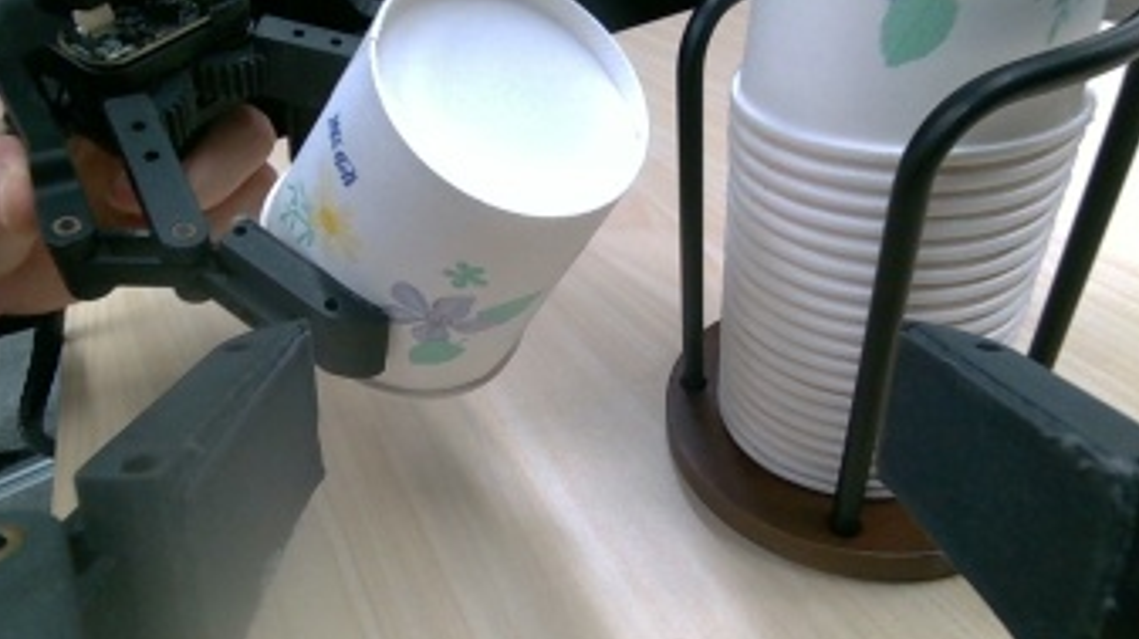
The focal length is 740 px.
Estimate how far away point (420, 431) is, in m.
0.25
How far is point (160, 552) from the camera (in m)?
0.06
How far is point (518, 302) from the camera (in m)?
0.15
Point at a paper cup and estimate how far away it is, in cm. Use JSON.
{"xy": [457, 180], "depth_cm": 12.3}
